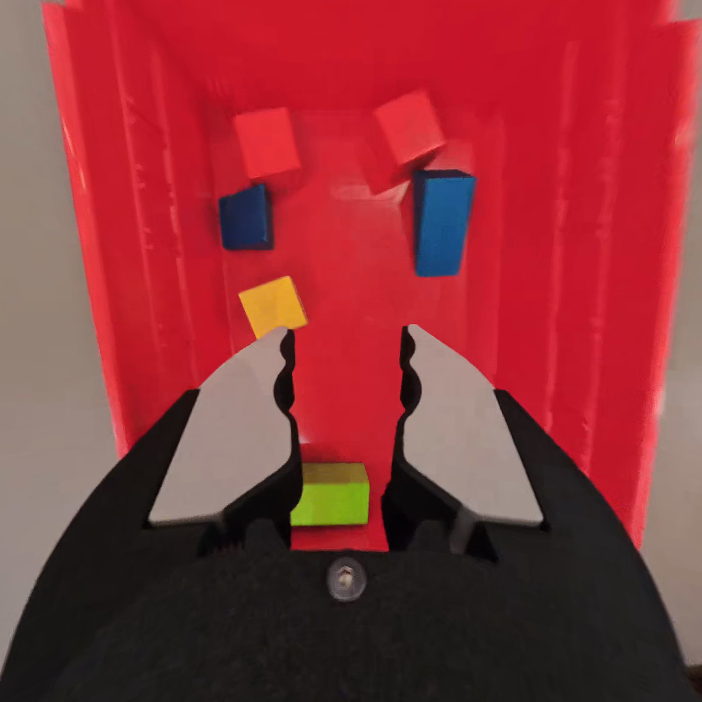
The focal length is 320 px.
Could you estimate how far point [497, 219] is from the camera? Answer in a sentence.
The estimated depth of point [497, 219] from the camera is 215 millimetres.
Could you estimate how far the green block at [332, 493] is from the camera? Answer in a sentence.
The estimated depth of the green block at [332, 493] from the camera is 206 millimetres.
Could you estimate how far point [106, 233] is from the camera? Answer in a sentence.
The estimated depth of point [106, 233] from the camera is 111 millimetres.
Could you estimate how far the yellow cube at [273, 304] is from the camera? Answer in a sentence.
The estimated depth of the yellow cube at [273, 304] from the camera is 183 millimetres.
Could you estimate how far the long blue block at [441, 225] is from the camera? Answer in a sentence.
The estimated depth of the long blue block at [441, 225] from the camera is 197 millimetres.
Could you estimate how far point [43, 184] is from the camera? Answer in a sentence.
The estimated depth of point [43, 184] from the camera is 193 millimetres.
